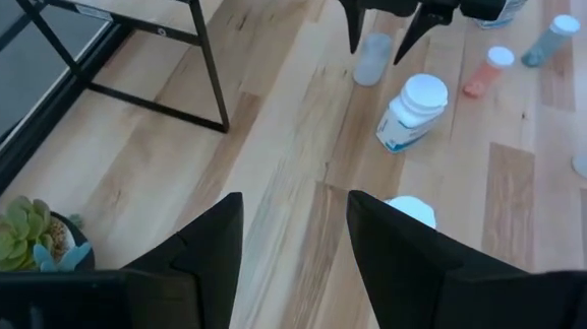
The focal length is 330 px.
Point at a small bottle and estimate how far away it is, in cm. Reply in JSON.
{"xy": [500, 59], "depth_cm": 35.1}
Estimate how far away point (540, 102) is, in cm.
39.6
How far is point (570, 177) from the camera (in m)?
0.350
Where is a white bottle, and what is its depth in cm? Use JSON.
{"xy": [416, 107], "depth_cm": 30.5}
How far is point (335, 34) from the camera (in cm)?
46.0
